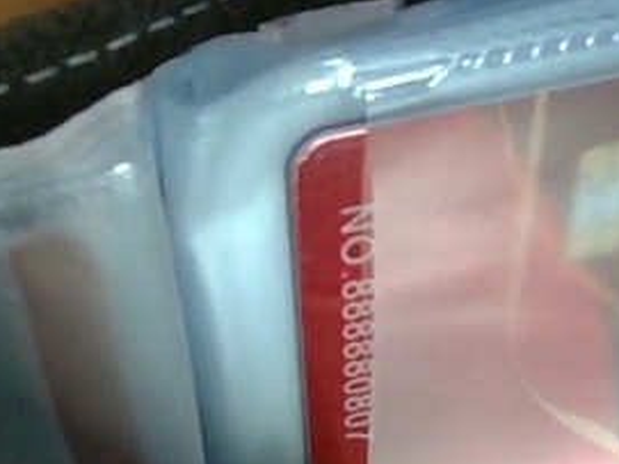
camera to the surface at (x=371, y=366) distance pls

approx. 7.5 cm

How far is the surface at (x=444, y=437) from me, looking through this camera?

approx. 8.3 cm

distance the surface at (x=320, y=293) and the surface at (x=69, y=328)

approx. 1.9 cm

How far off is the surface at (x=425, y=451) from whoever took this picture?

approx. 8.3 cm

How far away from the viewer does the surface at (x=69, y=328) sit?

approx. 6.3 cm

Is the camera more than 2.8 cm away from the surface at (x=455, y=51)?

yes

